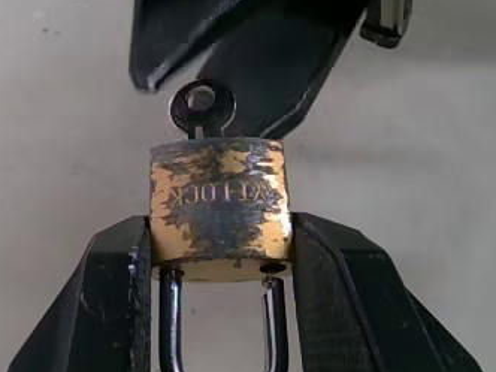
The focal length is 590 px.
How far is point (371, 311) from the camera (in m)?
0.067
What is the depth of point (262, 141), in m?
0.102
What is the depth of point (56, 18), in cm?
25.6
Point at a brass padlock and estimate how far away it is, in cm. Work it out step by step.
Position in the image: (218, 187)
Edge pixels: (221, 138), (221, 281)
Apparent span = 281 - 138 = 143 px
Physical span: about 2.5 cm
Distance from the camera = focal length * physical span / apparent span = 590 * 2.5 / 143 = 10.3 cm
